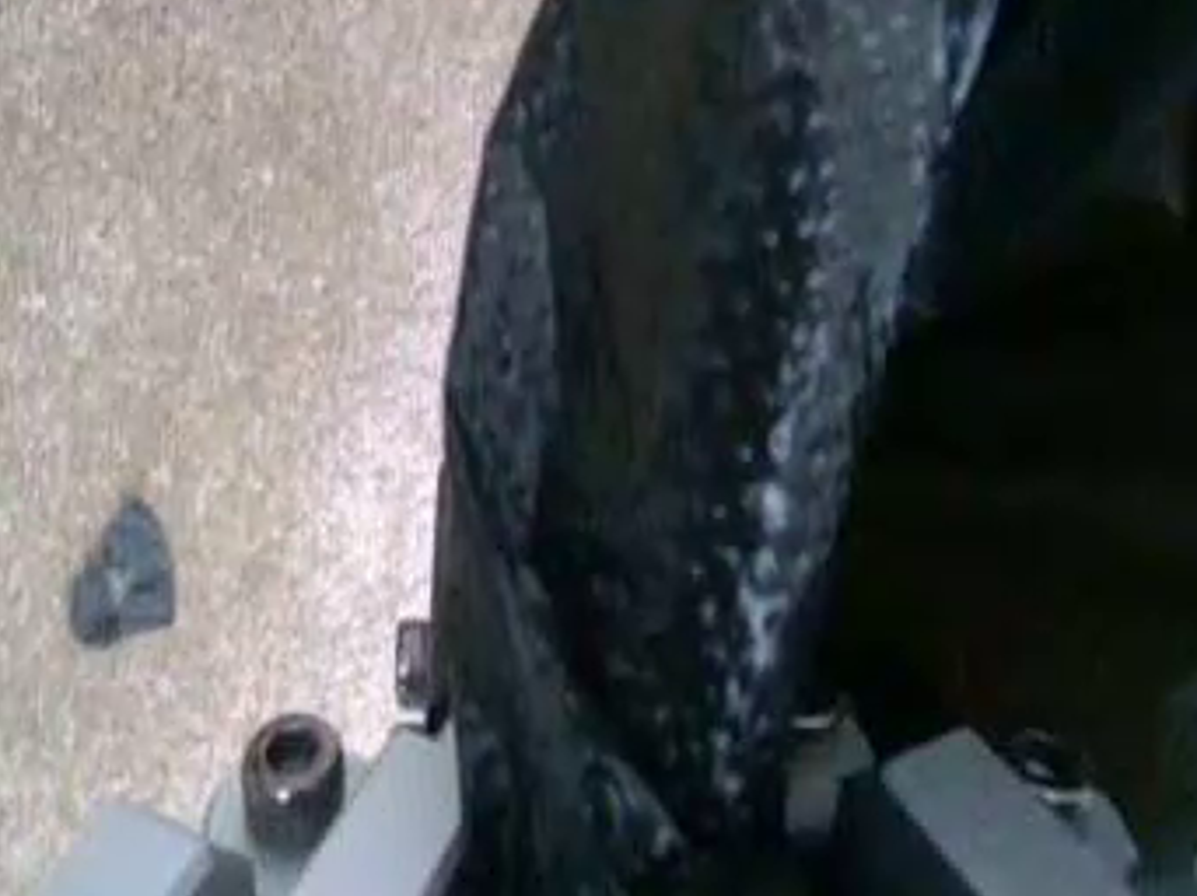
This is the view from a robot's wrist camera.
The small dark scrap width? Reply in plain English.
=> About 4 cm across.
